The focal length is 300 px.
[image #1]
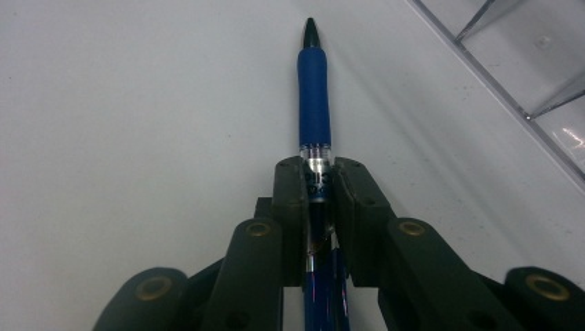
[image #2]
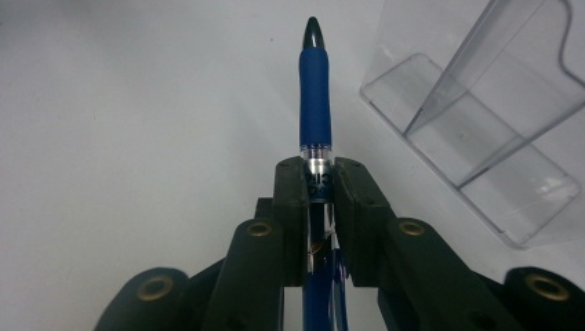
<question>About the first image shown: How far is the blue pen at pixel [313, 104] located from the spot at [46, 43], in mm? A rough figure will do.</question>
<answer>124</answer>
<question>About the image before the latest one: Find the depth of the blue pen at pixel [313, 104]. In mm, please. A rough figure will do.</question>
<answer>96</answer>
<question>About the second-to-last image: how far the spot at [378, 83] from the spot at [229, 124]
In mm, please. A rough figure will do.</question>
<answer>63</answer>
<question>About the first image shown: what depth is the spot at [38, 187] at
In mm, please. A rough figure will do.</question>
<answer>117</answer>
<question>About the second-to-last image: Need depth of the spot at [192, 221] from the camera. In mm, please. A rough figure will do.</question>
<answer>113</answer>
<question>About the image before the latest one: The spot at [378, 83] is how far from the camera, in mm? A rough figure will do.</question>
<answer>122</answer>
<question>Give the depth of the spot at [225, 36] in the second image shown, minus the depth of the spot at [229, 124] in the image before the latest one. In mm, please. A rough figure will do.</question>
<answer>94</answer>
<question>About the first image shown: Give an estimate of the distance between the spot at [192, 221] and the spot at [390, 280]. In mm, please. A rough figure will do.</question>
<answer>75</answer>
